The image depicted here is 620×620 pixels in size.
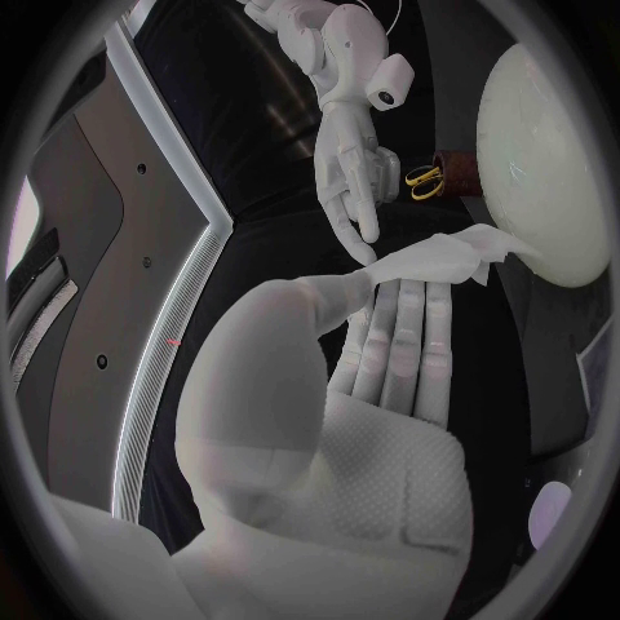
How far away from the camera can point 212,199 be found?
126.6 centimetres

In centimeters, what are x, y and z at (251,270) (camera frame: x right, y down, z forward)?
(-39.5, -21.0, 108.9)

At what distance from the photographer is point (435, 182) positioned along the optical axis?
28.6cm

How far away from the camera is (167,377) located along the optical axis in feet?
3.362

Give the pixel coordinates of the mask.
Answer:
(444, 258)

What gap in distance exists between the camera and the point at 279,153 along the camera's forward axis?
3.308 ft

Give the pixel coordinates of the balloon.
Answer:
(543, 155)

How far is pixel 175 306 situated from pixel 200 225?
56.8cm

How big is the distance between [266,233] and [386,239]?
0.841 meters

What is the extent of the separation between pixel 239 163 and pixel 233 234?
0.531 m

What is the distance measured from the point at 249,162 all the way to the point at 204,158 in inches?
17.69

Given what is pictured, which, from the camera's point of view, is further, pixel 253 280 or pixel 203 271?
pixel 203 271

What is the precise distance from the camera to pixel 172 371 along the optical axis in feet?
3.416

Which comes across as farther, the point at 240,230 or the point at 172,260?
the point at 240,230

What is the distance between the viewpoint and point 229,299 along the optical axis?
3.493 feet

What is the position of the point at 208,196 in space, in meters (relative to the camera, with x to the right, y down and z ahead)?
(-0.886, -0.781, 1.232)

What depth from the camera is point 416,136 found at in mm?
708

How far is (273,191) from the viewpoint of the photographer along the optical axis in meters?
1.232

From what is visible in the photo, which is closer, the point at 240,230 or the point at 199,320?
the point at 199,320
